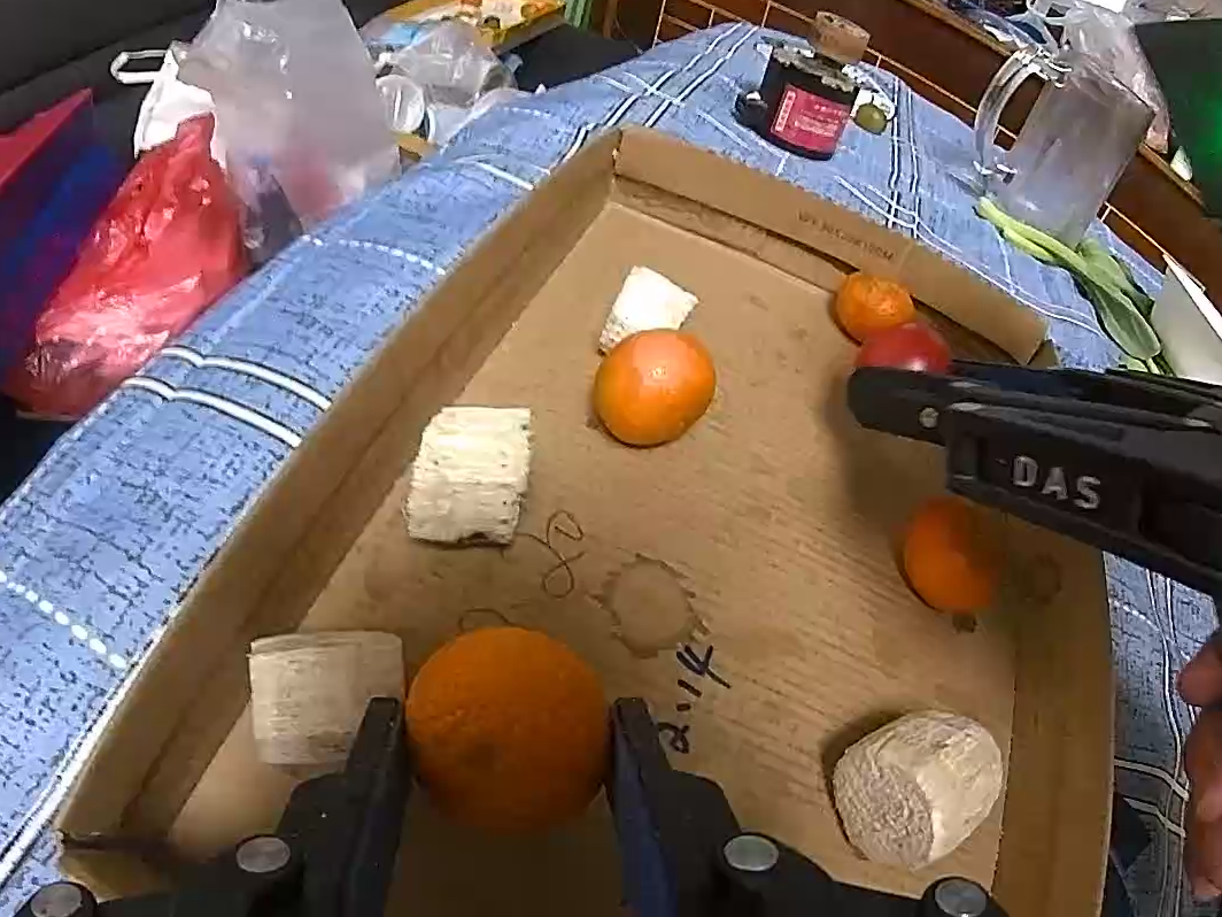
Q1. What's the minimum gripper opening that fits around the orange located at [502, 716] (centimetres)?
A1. 3 centimetres

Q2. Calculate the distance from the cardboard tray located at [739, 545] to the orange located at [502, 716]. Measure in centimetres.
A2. 10 centimetres

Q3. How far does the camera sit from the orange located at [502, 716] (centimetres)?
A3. 11 centimetres

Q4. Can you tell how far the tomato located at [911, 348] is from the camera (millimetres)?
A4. 183 millimetres

